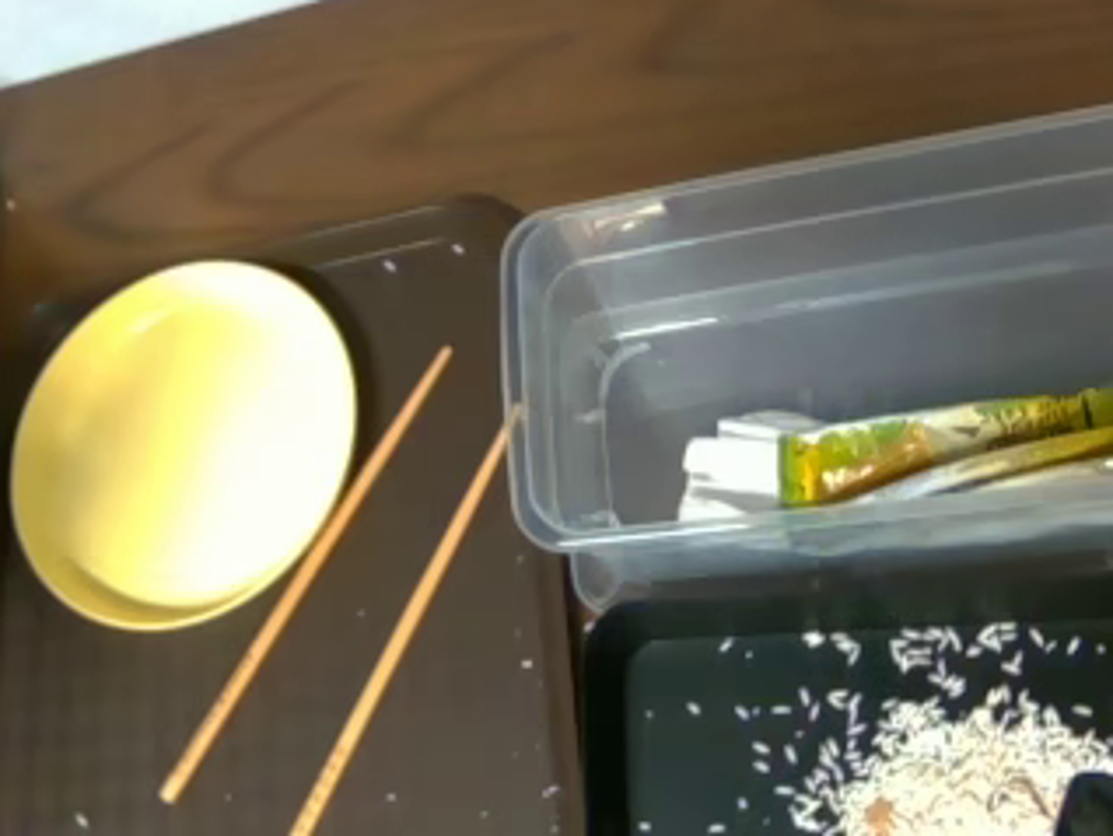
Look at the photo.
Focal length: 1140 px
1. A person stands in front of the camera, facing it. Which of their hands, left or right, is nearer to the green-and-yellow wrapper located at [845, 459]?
Left
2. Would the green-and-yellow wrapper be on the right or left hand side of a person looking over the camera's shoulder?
Right
